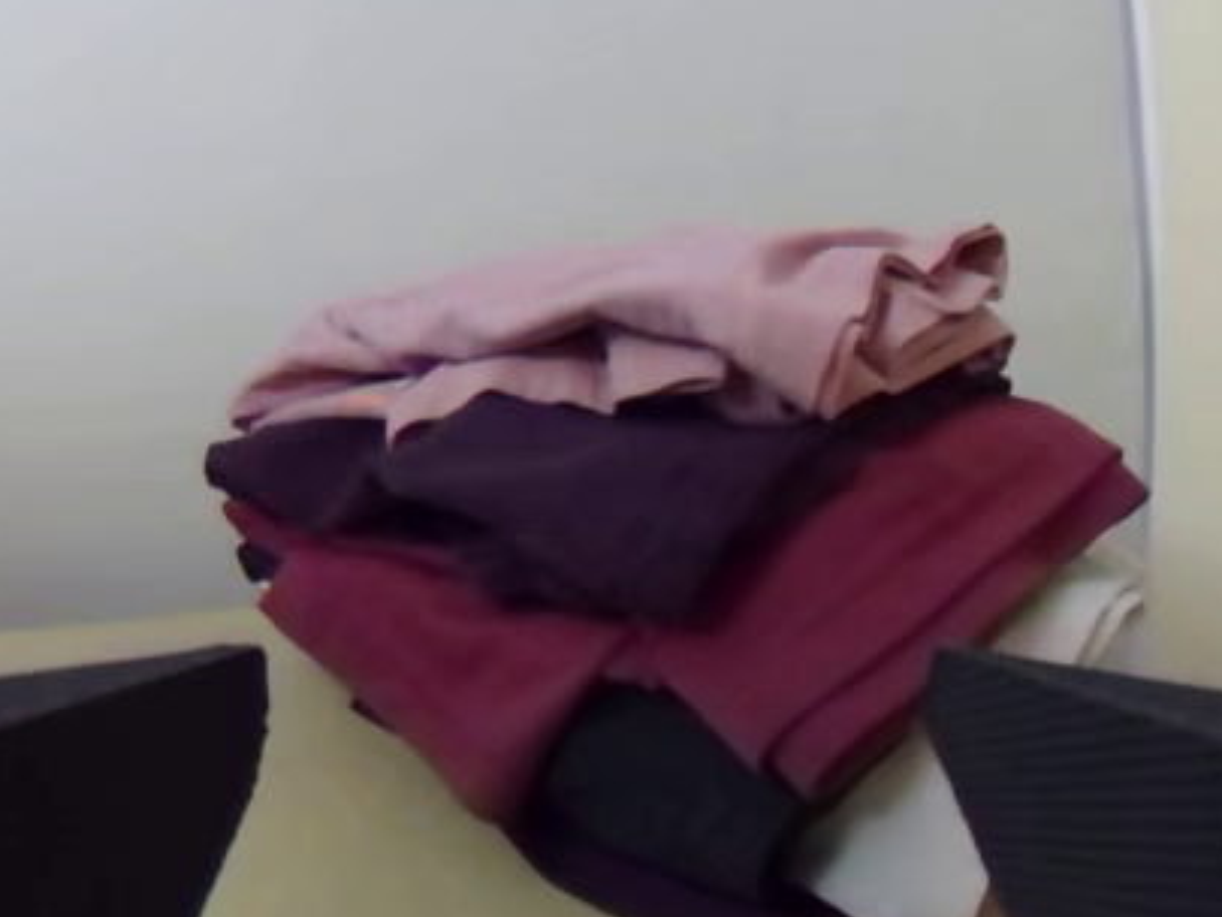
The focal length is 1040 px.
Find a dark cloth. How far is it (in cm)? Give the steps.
Location: (586, 508)
Endpoints: (605, 414), (615, 616)
Apparent size = sqrt((615 - 605)**2 + (616 - 414)**2) = 202 px
Actual size ~ 5.8 cm
Depth = focal length * actual size / apparent size = 1040 * 5.8 / 202 = 29.9 cm
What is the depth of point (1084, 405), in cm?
70.8
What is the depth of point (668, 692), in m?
0.27
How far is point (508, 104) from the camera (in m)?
0.59
